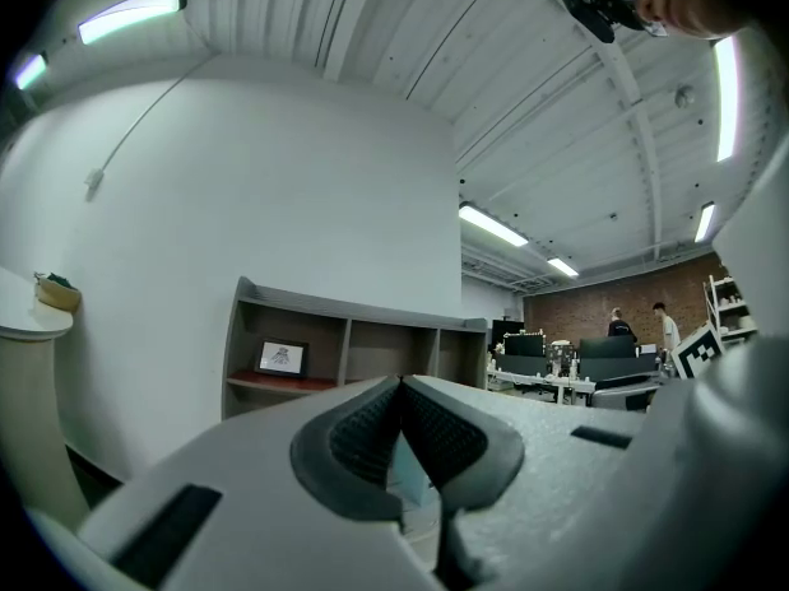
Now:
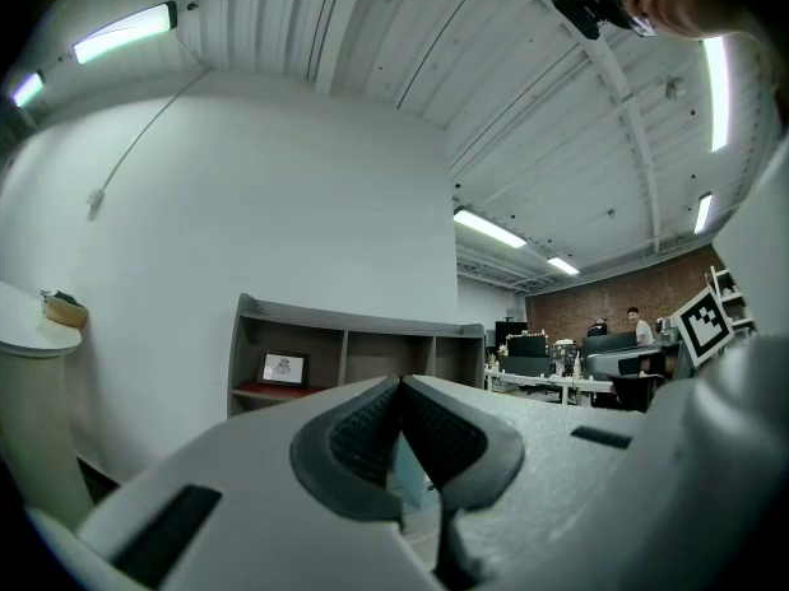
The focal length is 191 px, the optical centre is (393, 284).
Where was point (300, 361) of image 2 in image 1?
[299, 350]
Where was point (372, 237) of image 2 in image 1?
[378, 226]
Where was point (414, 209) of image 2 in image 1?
[421, 200]
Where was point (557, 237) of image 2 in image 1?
[558, 238]
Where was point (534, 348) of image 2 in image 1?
[531, 347]
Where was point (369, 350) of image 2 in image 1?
[371, 341]
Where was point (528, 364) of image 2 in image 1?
[524, 363]
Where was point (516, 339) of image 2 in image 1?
[514, 338]
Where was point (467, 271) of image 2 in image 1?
[466, 269]
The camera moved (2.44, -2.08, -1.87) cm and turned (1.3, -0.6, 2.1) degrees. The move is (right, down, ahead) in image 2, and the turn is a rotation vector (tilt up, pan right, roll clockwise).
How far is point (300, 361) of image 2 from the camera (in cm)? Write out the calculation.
In image 1: (299, 350)
Lens distortion: too large to triangulate
Depth ≈ 56.1 cm
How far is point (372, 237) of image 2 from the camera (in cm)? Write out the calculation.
In image 1: (378, 226)
Lens distortion: small
With the camera's turn undone = (378, 226) rotated by (-1.3, 0.6, -2.1) degrees = (378, 231)
Parallax in x = 378 - 372 = 6 px, too small to triangulate
Depth ≈ 80.0 cm
